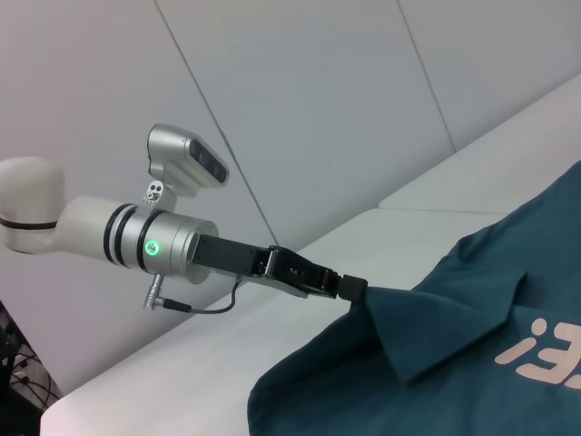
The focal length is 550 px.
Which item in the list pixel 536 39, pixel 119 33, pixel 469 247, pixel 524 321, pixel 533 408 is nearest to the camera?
pixel 533 408

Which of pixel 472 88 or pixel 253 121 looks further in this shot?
pixel 472 88

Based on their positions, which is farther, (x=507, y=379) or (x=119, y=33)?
(x=119, y=33)

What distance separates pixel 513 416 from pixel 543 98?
0.88 meters

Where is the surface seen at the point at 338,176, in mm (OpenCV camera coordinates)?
(75, -77, 966)

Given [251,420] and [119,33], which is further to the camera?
[119,33]

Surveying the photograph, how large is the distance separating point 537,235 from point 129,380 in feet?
1.73

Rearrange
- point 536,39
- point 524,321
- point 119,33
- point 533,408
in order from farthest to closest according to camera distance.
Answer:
point 536,39 > point 119,33 > point 524,321 > point 533,408

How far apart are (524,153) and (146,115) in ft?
1.85

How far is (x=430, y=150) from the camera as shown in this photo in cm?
102.4

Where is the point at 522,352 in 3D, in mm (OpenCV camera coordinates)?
(165, 96, 403)

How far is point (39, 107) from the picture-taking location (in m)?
0.77

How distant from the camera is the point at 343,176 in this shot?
3.181 ft

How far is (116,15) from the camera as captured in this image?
2.608 ft

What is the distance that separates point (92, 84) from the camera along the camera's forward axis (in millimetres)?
793

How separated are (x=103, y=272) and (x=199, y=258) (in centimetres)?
44.3

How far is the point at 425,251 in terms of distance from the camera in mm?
664

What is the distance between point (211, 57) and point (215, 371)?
1.588 ft

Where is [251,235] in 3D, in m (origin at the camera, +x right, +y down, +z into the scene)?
(-0.073, 0.025, 0.925)

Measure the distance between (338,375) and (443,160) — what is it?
2.124 ft

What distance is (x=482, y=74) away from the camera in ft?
3.41

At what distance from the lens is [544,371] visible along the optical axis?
375mm

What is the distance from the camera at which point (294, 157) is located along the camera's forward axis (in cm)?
93.2
